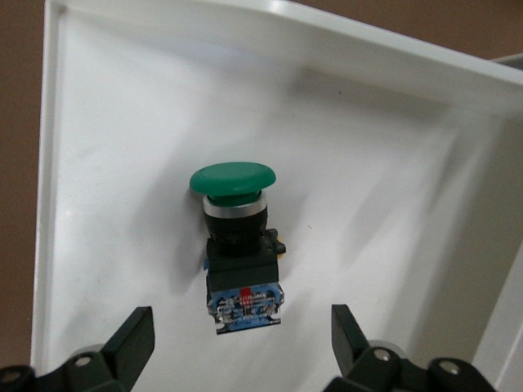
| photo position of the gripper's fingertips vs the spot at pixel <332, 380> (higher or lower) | Higher. |
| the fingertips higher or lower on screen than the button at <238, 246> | Lower. |
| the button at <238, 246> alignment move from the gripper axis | Left: 0.002 metres, up: 0.033 metres. |
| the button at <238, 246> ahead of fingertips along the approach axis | 0.008 metres. |
